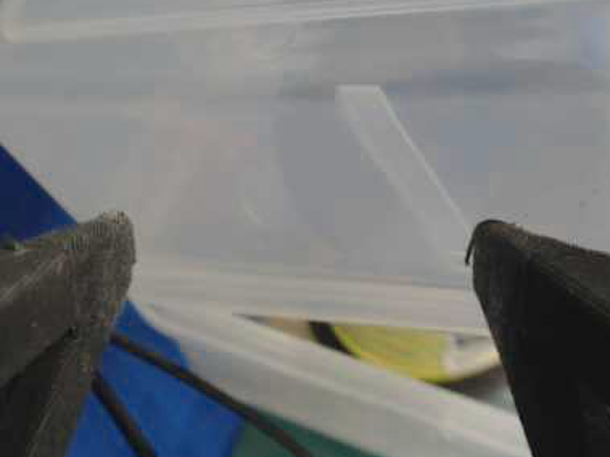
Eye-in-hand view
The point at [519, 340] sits 145 millimeters from the camera.
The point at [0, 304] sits 113 millimeters from the camera.
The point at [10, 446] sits 131 millimeters from the camera.
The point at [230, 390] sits 302 millimeters from the camera.
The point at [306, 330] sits 286 millimeters from the camera.
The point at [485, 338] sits 286 millimeters from the camera.
